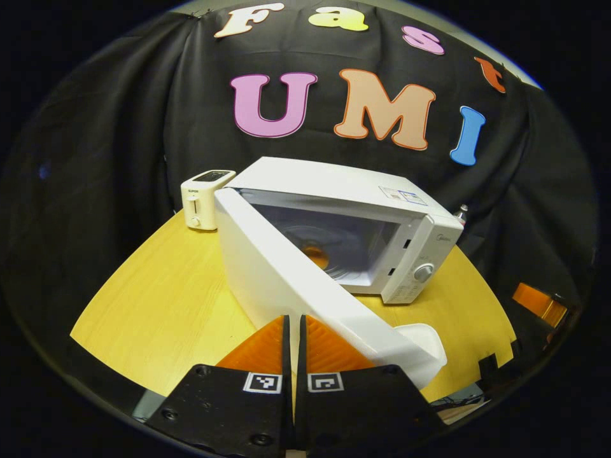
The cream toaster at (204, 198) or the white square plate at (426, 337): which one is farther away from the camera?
The cream toaster.
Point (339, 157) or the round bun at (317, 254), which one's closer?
The round bun at (317, 254).
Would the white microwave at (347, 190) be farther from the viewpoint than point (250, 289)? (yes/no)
Yes.
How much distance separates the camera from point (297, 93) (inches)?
21.6 in.
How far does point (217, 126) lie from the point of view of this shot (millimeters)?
655 mm.
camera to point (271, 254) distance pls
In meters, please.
0.176 m.
